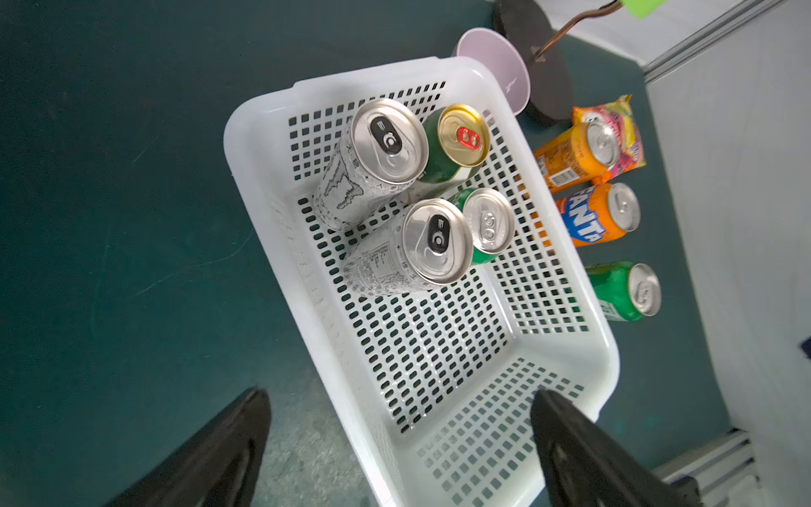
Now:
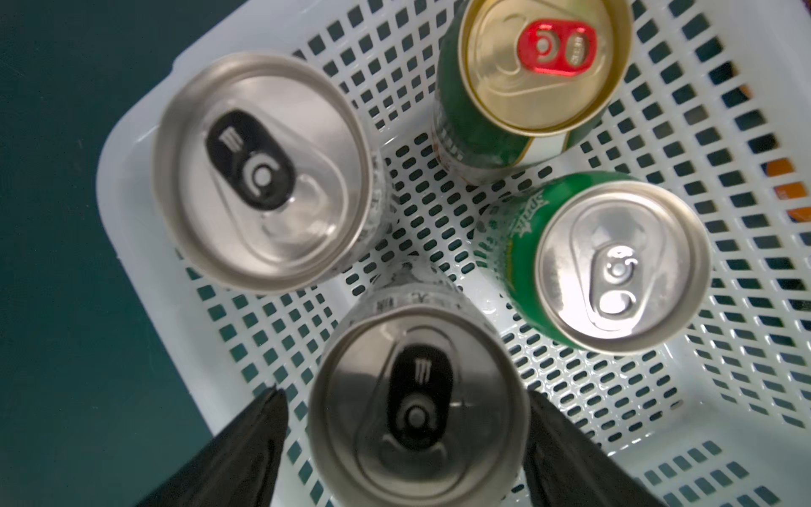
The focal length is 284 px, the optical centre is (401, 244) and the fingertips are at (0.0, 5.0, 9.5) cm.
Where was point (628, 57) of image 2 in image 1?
[488, 148]
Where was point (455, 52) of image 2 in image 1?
[436, 127]
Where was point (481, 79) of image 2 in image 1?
[444, 140]
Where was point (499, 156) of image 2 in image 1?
[444, 175]
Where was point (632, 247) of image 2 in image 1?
[491, 214]
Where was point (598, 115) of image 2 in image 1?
[480, 165]
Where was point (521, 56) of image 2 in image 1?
[457, 137]
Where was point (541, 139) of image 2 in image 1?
[464, 167]
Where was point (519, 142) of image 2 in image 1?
[455, 167]
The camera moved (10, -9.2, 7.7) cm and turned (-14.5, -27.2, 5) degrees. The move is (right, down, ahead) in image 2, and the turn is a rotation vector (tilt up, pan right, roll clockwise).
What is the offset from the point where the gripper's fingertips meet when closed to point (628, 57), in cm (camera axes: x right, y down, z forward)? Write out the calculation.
Match in image 1: (488, 148)
Lens distortion: small, but non-square pixels can throw off triangulation
Depth ≈ 9.0 cm
Right of the camera ≈ 7.2 cm
Down from the camera ≈ -5.6 cm
Offset = (right, down, depth) - fingertips = (7.2, -5.6, 9.0) - (0.0, 5.0, 9.5) = (7.2, -10.6, -0.5) cm
Between the fingers? no
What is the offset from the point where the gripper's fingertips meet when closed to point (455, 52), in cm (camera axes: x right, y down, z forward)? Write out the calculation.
Match in image 1: (436, 127)
Lens distortion: small
With the camera's turn undone = (436, 127) rotated by (14.5, 27.2, -5) degrees = (597, -20)
Parallax in x = 597 - 455 = 142 px
Pixels from centre = 597 - 401 = 196 px
Depth = (focal length · move right - pixels from centre · move ahead) / parallax = (284 · 10 - 196 · 7.7) / 142 = (2840 - 1509.2) / 142 = 1330.8 / 142 = 9.4 cm
Right of the camera ≈ 1.8 cm
Down from the camera ≈ -6.0 cm
Offset = (right, down, depth) - fingertips = (1.8, -6.0, 9.4) - (0.0, 5.0, 9.5) = (1.8, -11.0, -0.1) cm
Between the fingers? no
